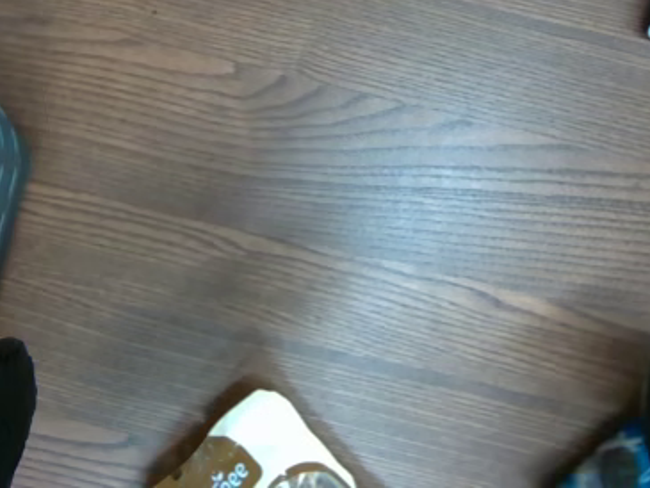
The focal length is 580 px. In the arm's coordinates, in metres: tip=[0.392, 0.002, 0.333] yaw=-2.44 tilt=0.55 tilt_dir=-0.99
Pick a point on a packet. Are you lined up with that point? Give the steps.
Packet: at (262, 451)
Spot straight below the gripper: (295, 253)
Error right in the picture ≈ -0.021 m
Error up in the picture ≈ -0.134 m
Picture right, in the arm's axes = (cos(yaw), sin(yaw)) = (cos(-2.44), sin(-2.44)) = (-0.764, -0.645)
Picture up, in the arm's axes = (-sin(yaw), cos(yaw)) = (0.645, -0.764)
Move = error right * picture right + error up * picture up = -0.021 * (-0.764, -0.645) + (-0.134) * (0.645, -0.764) = (-0.070, 0.116) m
Goal = tip + move = (0.392, 0.002) + (-0.070, 0.116) = (0.322, 0.118) m
Length of the move = sqrt((-0.070)^2 + 0.116^2) = 0.135 m
Lined up (within 0.02 m)? 0.135 >= 0.02, so no
